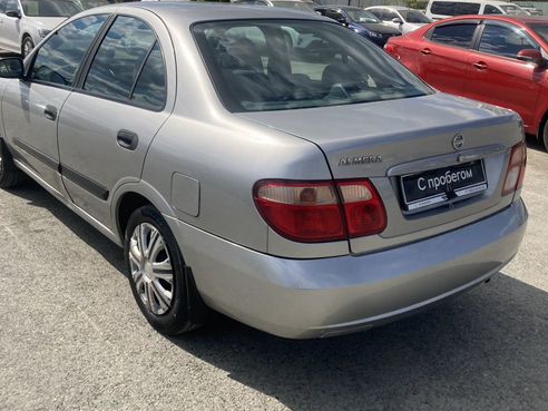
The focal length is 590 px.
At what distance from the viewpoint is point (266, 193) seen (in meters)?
2.29

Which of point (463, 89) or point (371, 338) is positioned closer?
point (371, 338)

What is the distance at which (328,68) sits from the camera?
327 cm

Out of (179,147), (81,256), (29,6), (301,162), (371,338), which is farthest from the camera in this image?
(29,6)

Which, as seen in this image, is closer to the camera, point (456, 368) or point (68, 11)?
point (456, 368)

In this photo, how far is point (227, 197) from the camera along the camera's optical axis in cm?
240

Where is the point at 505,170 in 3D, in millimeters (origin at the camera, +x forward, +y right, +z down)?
(2936, 1124, -169)

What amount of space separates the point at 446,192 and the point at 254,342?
1.24 m

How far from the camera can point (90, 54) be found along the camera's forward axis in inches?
142

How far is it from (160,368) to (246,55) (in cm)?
161

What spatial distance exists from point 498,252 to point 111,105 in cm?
213

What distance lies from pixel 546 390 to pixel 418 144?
133 cm

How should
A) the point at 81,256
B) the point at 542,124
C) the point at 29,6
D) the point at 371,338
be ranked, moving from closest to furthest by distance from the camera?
the point at 371,338 < the point at 81,256 < the point at 542,124 < the point at 29,6

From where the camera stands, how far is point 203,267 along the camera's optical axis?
260 centimetres

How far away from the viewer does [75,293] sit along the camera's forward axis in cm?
347

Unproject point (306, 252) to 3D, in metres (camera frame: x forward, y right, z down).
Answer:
(2.30, 0.13, 0.18)

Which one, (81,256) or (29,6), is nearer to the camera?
(81,256)

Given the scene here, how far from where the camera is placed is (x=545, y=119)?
720 cm

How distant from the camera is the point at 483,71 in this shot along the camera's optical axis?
7.61 meters

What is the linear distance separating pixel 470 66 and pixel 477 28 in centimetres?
57

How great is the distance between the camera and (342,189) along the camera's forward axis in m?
2.30

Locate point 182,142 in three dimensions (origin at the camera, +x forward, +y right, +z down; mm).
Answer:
(2662, -416, -287)

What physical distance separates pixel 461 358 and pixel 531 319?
2.20 feet
